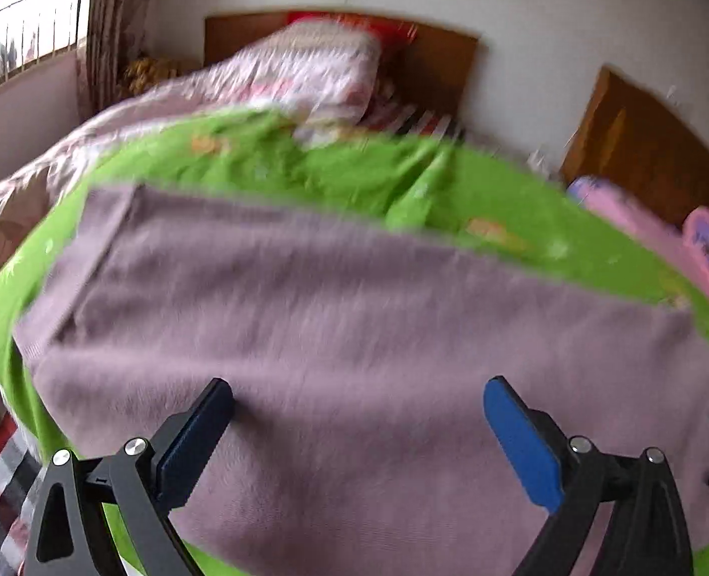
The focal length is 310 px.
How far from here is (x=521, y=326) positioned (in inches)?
6.32

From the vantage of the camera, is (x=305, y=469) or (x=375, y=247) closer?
(x=305, y=469)

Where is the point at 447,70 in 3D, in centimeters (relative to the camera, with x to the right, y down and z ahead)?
(42.9, -102.7, 114.5)

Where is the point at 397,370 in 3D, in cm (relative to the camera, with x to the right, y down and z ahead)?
(1.9, 3.6, 13.3)

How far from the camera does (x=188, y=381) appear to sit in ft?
0.37

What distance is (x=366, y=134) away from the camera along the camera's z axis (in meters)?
0.36

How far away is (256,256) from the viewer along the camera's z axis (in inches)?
6.17

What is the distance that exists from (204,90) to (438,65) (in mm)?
1031

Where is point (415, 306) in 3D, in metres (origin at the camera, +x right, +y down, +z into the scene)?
(0.031, 0.009, 0.158)

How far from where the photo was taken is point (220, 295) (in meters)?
0.15

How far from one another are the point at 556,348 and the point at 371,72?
3.595ft

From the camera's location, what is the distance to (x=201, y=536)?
0.08 metres

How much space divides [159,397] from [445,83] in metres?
1.58

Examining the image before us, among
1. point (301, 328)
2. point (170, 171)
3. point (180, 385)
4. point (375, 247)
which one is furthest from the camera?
point (170, 171)

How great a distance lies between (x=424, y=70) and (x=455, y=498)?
1577mm

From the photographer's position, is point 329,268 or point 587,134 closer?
point 329,268

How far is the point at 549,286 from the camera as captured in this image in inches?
7.14

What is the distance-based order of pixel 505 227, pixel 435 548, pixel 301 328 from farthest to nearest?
pixel 505 227 > pixel 301 328 > pixel 435 548

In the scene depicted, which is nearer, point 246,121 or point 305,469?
point 305,469

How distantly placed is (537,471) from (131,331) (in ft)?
0.58

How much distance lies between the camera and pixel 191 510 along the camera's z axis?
0.277ft

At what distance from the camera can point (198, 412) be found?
0.09 meters

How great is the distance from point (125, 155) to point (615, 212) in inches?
52.91
